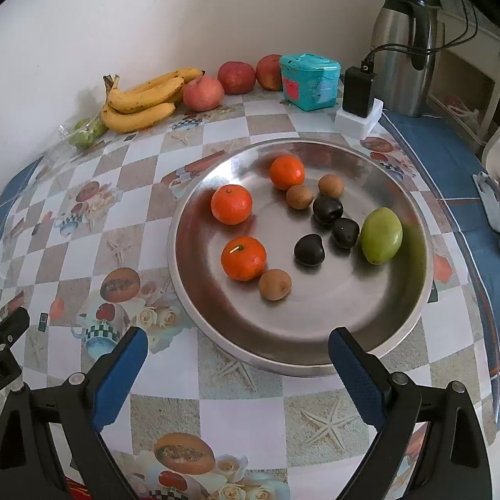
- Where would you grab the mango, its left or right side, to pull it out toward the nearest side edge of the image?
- right
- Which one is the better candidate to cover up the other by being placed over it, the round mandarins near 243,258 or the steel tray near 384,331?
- the steel tray
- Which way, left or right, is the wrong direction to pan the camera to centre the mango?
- left
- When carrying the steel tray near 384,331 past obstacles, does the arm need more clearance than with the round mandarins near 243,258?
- yes
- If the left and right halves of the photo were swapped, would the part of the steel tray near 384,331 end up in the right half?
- no
